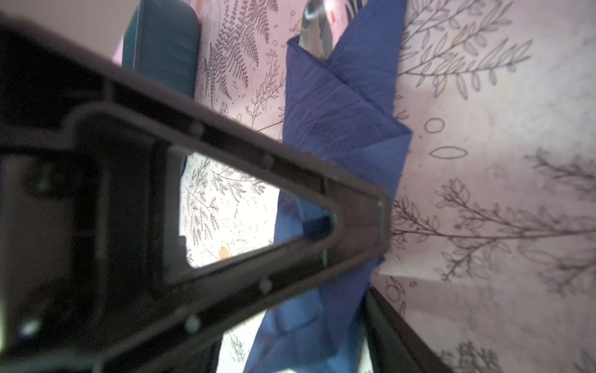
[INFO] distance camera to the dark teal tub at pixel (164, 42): 237 millimetres
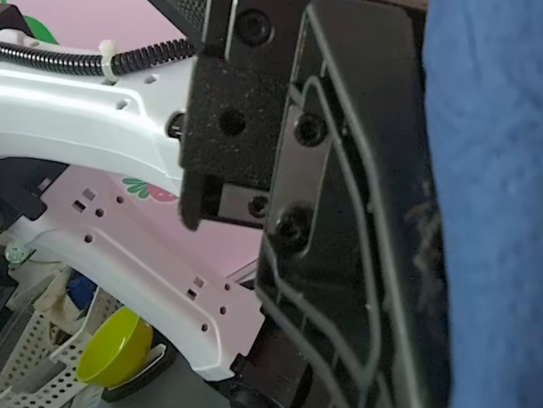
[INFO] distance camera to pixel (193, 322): 465 millimetres
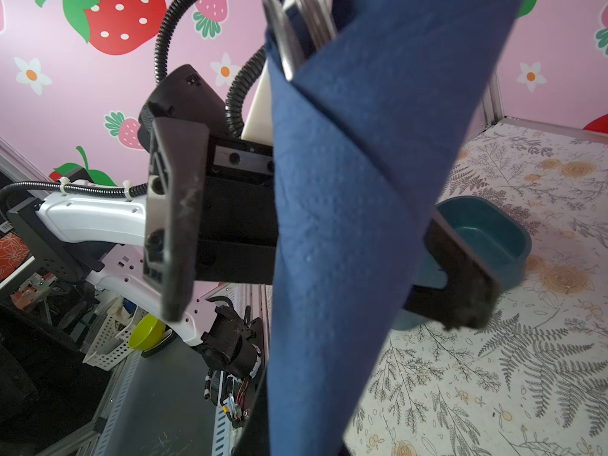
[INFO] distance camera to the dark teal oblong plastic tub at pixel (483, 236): 457 millimetres
